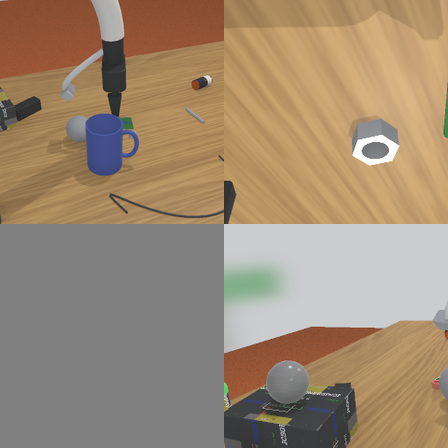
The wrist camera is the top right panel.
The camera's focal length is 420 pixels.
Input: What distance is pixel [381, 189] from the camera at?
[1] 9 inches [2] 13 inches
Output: [1]
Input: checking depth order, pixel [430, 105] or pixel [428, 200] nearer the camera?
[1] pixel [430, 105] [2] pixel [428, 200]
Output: [1]
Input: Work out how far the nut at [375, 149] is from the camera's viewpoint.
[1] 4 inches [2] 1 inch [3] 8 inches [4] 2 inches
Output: [3]
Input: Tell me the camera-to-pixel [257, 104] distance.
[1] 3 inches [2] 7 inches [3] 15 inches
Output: [2]
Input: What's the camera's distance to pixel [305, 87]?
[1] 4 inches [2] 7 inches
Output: [2]
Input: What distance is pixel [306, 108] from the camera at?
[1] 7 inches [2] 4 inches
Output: [1]
